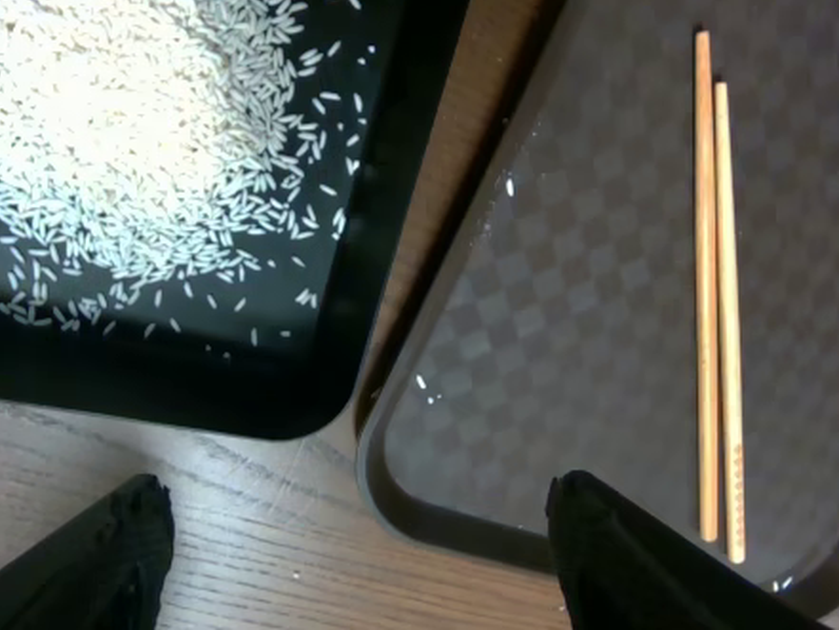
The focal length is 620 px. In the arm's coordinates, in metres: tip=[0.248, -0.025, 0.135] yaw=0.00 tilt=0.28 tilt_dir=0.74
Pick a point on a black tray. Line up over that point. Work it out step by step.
Black tray: pixel (267, 393)
Going straight down, the gripper lands at: (272, 277)
Offset right in the picture ≈ -0.003 m
Offset up in the picture ≈ -0.042 m
Picture right, in the arm's axes = (cos(yaw), sin(yaw)) = (cos(0.00), sin(0.00)) = (1.000, 0.000)
Picture up, in the arm's axes = (-sin(yaw), cos(yaw)) = (0.000, 1.000)
Move = offset right × picture right + offset up × picture up = -0.003 × (1.000, 0.000) + (-0.042) × (0.000, 1.000) = (-0.003, -0.042) m
Goal = tip + move = (0.248, -0.025) + (-0.003, -0.042) = (0.245, -0.067) m
Length of the move = √((-0.003)² + (-0.042)²) = 0.042 m
Lined up before the move (within 0.02 m)? 0.042 ≥ 0.02, so no
